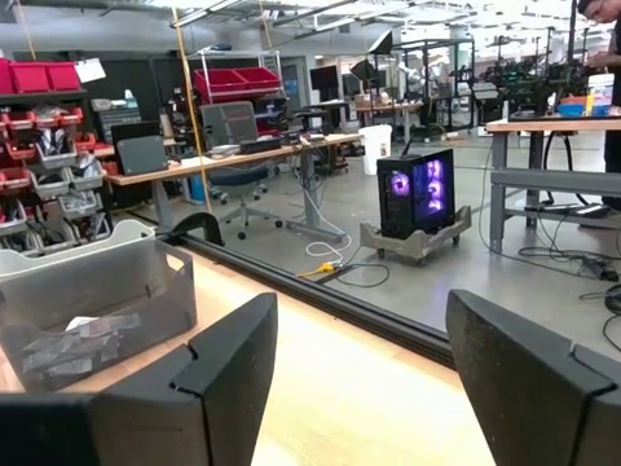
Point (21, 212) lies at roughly 2.42 m from the camera.
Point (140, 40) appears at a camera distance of 4.91 m.
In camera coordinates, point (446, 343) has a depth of 0.38 m.
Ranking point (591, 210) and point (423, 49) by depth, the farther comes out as point (423, 49).
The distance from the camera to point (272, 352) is 0.10 m.
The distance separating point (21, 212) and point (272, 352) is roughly 2.85 m.
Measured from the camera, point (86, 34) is 4.63 m away.
